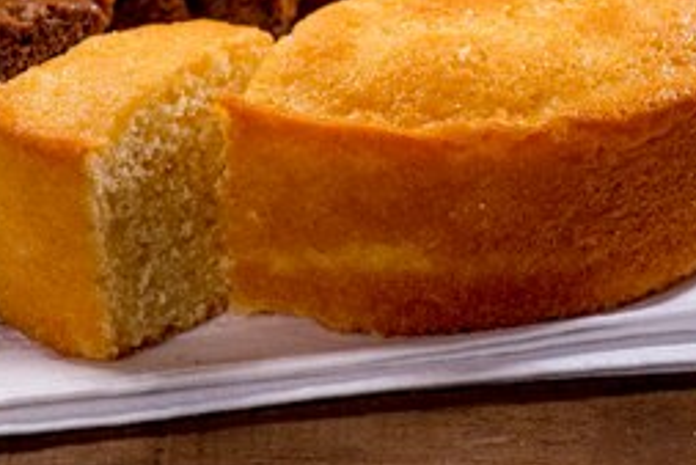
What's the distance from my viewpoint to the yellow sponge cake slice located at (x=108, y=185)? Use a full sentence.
The distance from the camera to the yellow sponge cake slice located at (x=108, y=185) is 81.9 cm.
